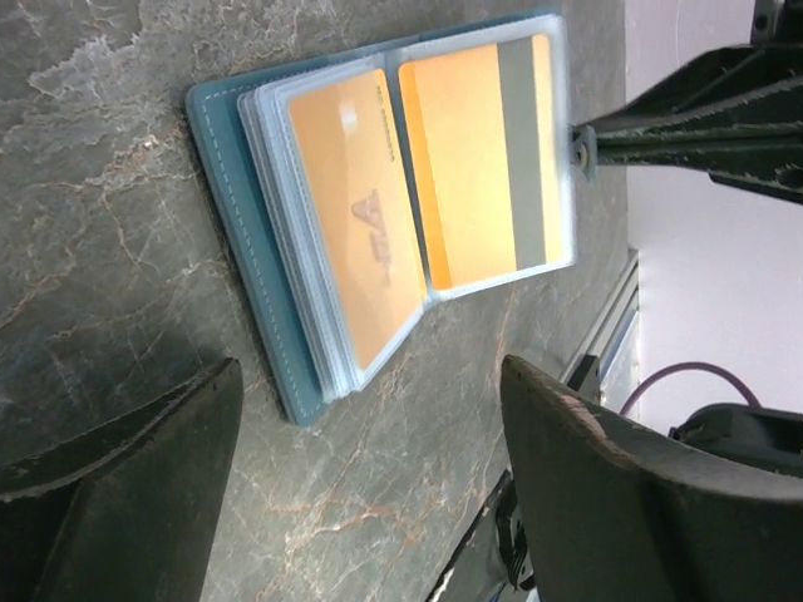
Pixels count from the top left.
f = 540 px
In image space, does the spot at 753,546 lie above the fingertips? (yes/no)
No.
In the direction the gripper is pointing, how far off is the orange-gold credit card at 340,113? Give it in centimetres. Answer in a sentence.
Along the gripper's pointing direction, the orange-gold credit card at 340,113 lies ahead of the fingertips by 6.2 cm.
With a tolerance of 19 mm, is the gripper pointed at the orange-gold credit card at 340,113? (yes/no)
no
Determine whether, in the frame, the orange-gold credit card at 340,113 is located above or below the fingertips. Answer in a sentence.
The orange-gold credit card at 340,113 appears above the fingertips in the frame.
